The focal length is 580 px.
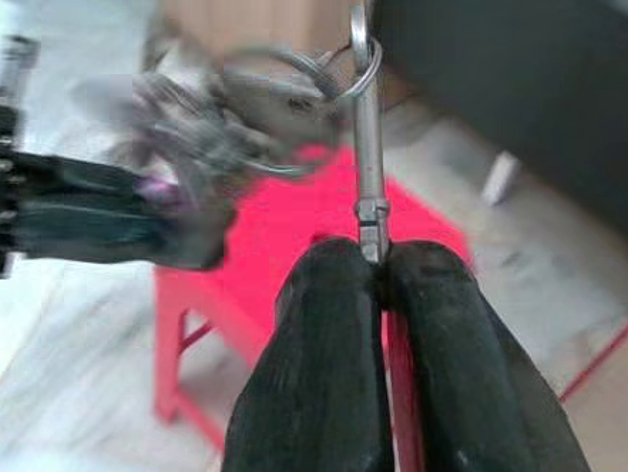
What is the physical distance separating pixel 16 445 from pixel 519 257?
0.92 meters

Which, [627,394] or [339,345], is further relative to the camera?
[627,394]

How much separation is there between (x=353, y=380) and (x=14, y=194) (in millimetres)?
139

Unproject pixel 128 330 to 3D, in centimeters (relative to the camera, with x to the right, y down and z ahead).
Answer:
(-30.4, 15.5, 98.0)

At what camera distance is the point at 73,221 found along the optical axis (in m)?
0.17

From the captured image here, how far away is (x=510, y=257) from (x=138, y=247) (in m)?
1.05

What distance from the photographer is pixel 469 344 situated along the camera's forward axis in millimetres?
65

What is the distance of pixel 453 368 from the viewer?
0.206ft

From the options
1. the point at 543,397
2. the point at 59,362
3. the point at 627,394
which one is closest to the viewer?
the point at 543,397

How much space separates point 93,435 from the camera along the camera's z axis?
877mm

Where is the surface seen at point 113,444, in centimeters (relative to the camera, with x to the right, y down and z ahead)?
(-29.2, 30.3, 86.9)

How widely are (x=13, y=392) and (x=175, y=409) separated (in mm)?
267

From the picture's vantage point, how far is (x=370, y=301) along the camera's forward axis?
7.1cm

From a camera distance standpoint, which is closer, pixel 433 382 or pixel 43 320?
pixel 433 382

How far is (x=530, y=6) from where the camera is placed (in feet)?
2.78

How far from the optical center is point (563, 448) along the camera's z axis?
0.191 feet

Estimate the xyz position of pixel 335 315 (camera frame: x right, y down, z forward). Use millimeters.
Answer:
(3, 9, 68)

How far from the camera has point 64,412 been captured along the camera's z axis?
89.5 centimetres

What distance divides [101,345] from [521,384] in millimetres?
982

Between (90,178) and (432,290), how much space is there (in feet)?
0.39

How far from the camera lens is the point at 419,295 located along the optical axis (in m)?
0.07

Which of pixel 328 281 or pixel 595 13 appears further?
pixel 595 13

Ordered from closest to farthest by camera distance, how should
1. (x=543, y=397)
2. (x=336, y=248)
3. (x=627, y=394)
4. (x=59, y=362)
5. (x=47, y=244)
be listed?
(x=543, y=397) < (x=336, y=248) < (x=47, y=244) < (x=627, y=394) < (x=59, y=362)
